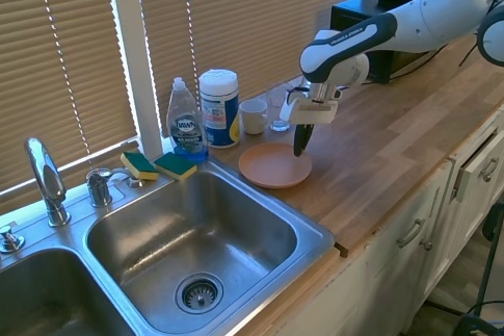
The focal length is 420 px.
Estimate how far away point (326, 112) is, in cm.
116.5
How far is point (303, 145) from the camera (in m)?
1.157
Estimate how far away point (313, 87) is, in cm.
108.1
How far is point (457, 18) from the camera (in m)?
0.762
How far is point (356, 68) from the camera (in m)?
0.987
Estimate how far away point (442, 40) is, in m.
0.808
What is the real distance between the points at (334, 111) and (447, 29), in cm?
44.5
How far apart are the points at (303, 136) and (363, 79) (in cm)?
23.2
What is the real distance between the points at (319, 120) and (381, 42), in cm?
35.5
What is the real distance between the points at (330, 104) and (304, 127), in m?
0.104
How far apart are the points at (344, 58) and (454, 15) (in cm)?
22.9
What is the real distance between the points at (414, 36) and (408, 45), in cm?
2.2
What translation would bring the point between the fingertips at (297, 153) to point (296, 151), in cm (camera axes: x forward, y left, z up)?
-1.0, 0.4, 0.7
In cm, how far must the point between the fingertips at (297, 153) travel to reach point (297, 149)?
1.9
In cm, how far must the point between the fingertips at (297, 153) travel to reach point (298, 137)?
5.1
